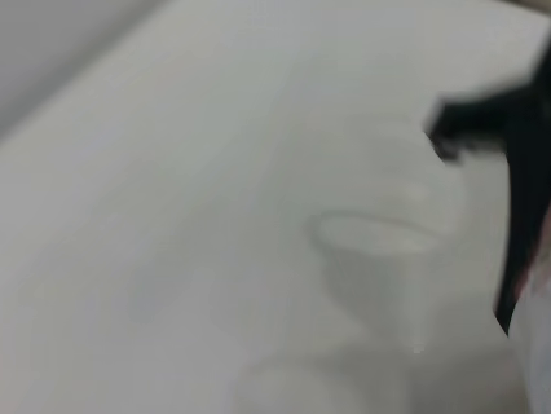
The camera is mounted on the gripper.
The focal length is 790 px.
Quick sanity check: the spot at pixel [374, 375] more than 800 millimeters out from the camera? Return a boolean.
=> False
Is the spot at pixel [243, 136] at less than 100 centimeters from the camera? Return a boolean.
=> True
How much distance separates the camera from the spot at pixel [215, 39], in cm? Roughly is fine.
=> 56 centimeters.
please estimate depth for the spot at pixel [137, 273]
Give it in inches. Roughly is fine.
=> 14 inches.
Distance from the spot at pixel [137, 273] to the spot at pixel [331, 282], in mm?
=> 91 millimeters.
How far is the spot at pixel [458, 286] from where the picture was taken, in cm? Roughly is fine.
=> 40 centimeters.
